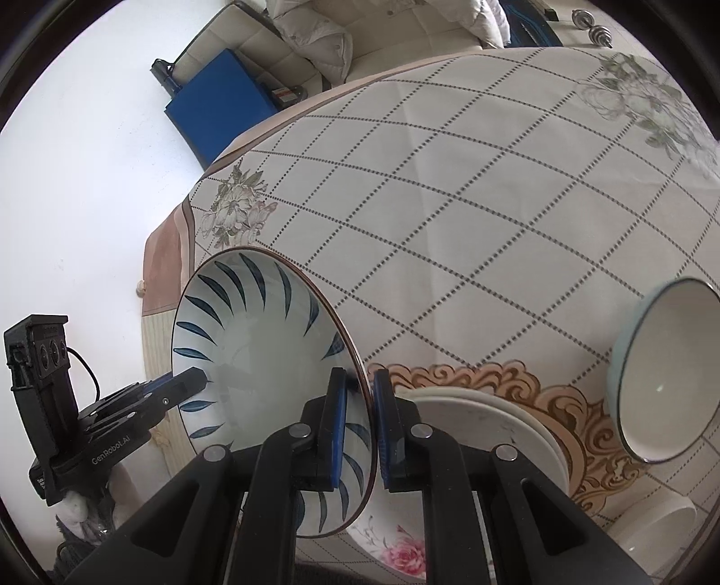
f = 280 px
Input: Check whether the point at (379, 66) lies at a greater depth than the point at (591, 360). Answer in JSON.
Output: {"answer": true}
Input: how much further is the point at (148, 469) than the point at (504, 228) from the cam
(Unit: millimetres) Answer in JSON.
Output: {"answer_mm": 348}
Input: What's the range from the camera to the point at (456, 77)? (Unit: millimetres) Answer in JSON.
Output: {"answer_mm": 186}
